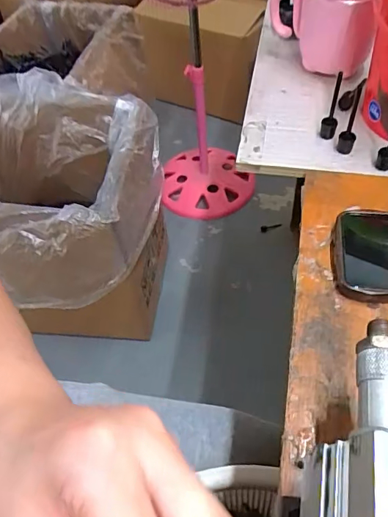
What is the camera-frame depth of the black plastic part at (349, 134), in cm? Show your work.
Edges: (364, 80), (339, 154)
Physical size parallel to the image plane ≈ 6.9 cm
Size in pixels = √((364 − 339)² + (154 − 80)²) = 78 px
Focal length ≈ 450 px
Depth = focal length × physical size / size in pixels = 450 × 6.9 / 78 = 39.8 cm
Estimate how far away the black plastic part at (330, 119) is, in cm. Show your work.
Edges: (342, 73), (324, 140)
Physical size parallel to the image plane ≈ 6.2 cm
Size in pixels = √((342 − 324)² + (140 − 73)²) = 69 px
Depth = focal length × physical size / size in pixels = 450 × 6.2 / 69 = 40.4 cm
